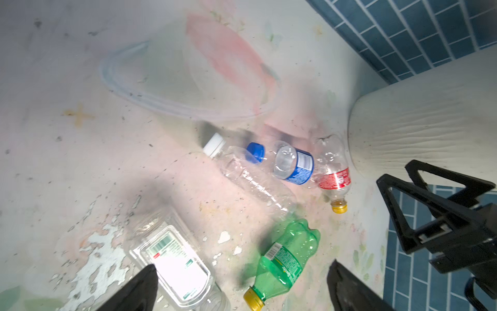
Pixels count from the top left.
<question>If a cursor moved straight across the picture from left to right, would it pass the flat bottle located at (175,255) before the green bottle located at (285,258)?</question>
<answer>yes</answer>
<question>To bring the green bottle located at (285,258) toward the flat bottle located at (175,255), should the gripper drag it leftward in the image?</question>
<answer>yes</answer>
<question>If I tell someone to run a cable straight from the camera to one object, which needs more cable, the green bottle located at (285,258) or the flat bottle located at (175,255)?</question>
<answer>the green bottle</answer>
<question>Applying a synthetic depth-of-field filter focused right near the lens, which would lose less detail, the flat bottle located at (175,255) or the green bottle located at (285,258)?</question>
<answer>the flat bottle</answer>
